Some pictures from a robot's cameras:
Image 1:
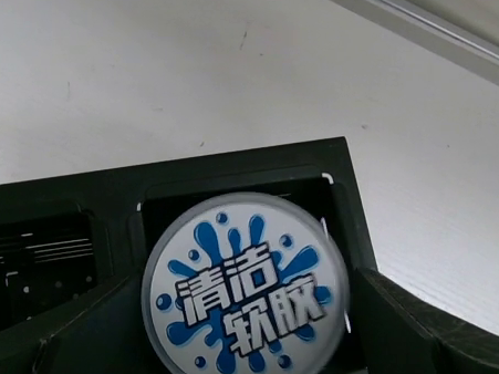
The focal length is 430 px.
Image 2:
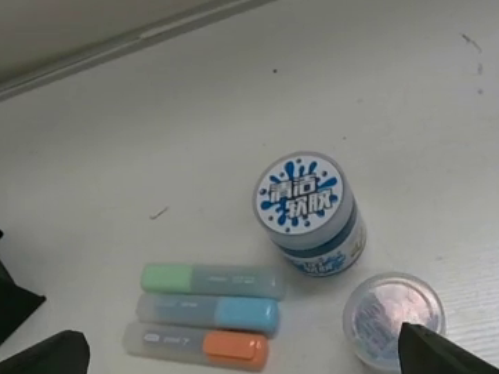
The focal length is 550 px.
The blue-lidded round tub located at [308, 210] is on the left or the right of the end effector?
right
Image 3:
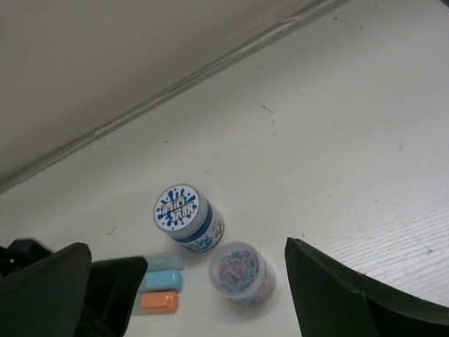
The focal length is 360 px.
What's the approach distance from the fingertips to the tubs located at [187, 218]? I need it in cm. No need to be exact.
16
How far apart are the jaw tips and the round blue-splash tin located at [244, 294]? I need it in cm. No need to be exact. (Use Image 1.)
2
